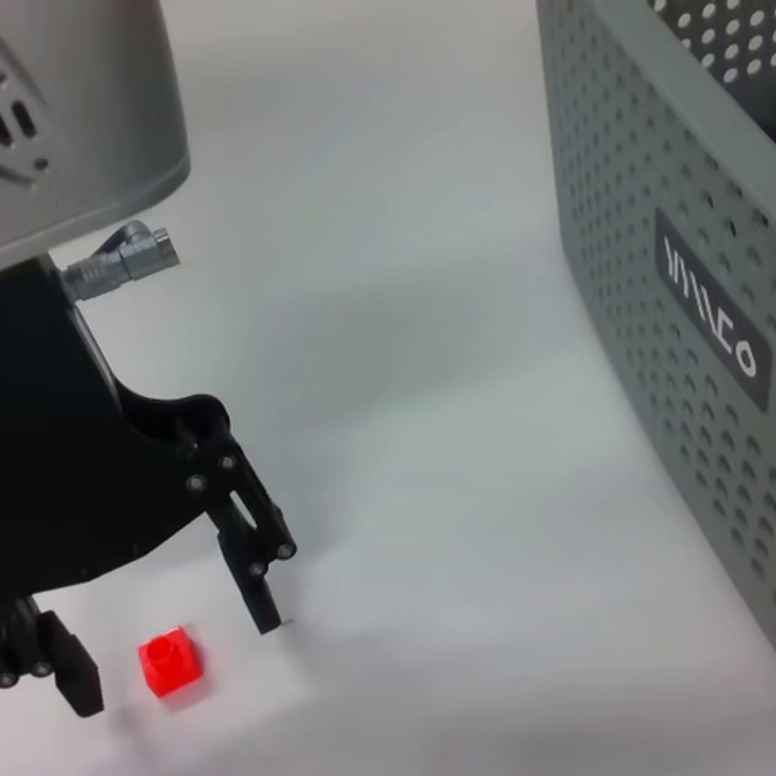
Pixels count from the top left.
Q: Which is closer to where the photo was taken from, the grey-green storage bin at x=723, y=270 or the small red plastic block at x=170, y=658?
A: the grey-green storage bin
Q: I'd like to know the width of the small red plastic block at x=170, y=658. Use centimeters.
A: 1.7 cm
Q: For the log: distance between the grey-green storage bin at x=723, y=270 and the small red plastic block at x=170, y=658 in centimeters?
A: 19.7 cm
